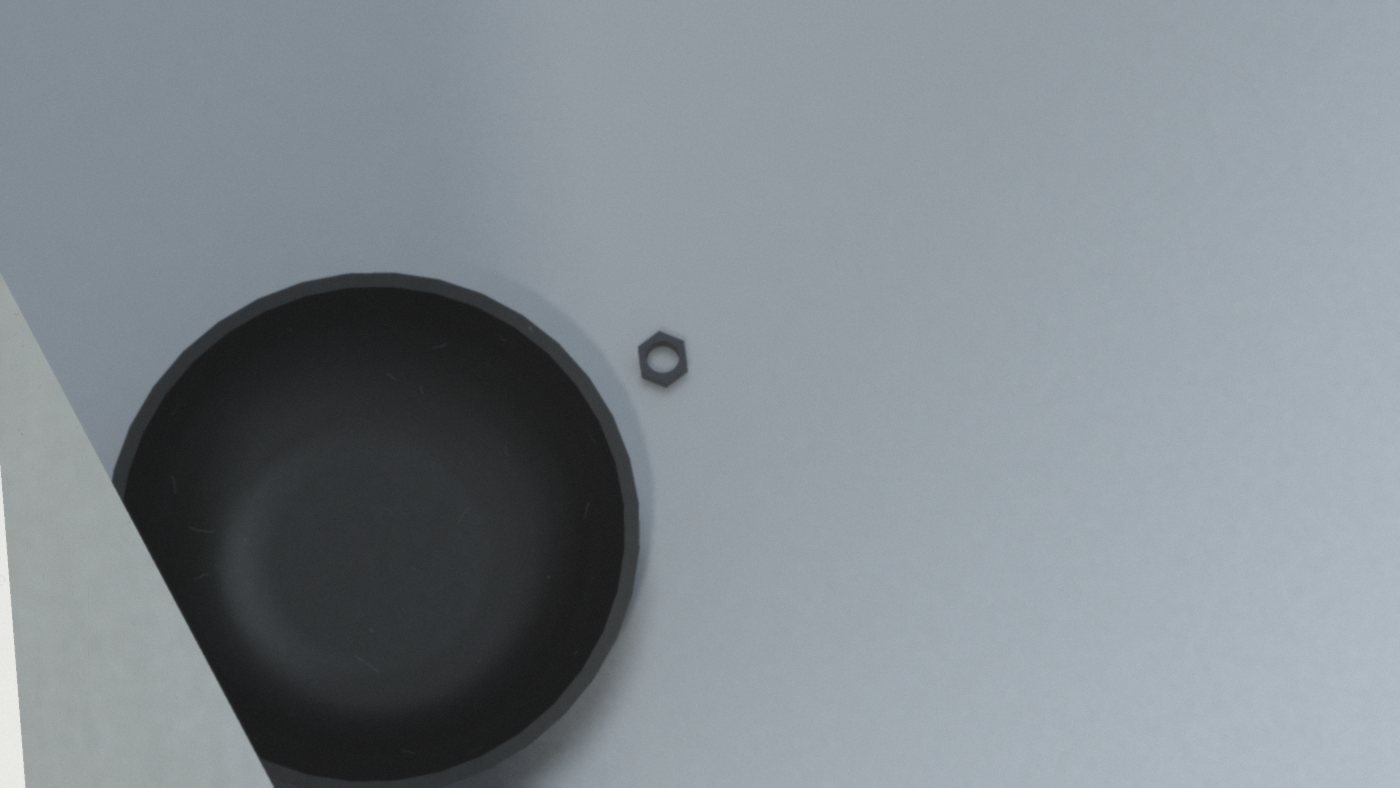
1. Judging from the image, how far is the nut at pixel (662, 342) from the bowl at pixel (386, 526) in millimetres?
Around 68 mm.
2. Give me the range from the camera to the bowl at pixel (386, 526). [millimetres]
Around 1068 mm.
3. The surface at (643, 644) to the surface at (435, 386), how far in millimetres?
About 68 mm, straight-line.
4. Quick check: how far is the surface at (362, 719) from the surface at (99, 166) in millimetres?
My estimate is 131 mm.
